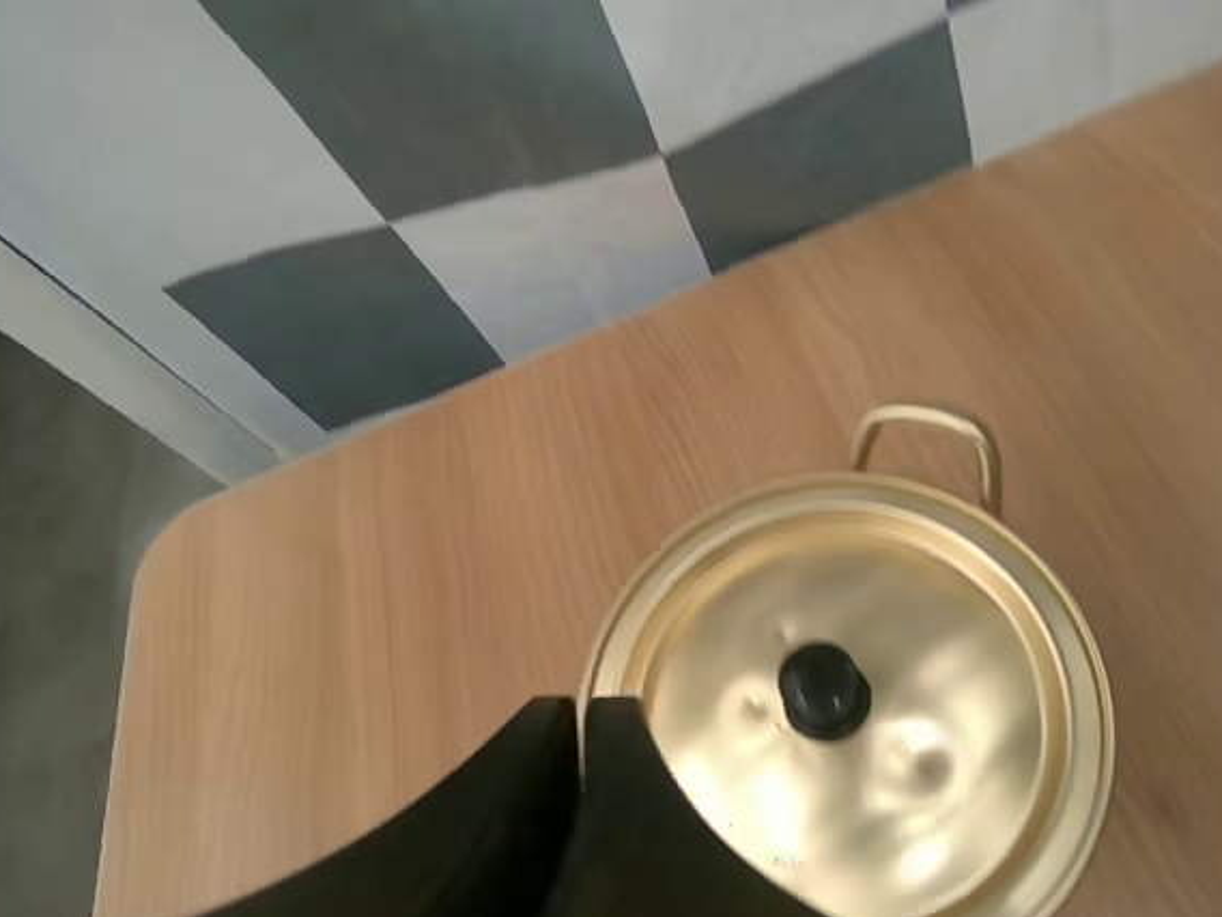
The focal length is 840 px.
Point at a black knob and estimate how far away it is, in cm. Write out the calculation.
Pixel: (825, 694)
Edges: (800, 647), (844, 735)
Apparent size = √((844 - 800)² + (735 - 647)²) = 98 px
Physical size ≈ 3.0 cm
Distance = focal length × physical size / apparent size = 840 × 3.0 / 98 = 25.7 cm
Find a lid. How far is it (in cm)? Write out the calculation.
Pixel: (868, 679)
Edges: (729, 505), (1079, 871)
Apparent size = √((1079 - 729)² + (871 - 505)²) = 506 px
Physical size ≈ 16.3 cm
Distance = focal length × physical size / apparent size = 840 × 16.3 / 506 = 27.1 cm
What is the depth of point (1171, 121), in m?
0.431
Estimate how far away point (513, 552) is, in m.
0.435
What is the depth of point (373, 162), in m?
0.427
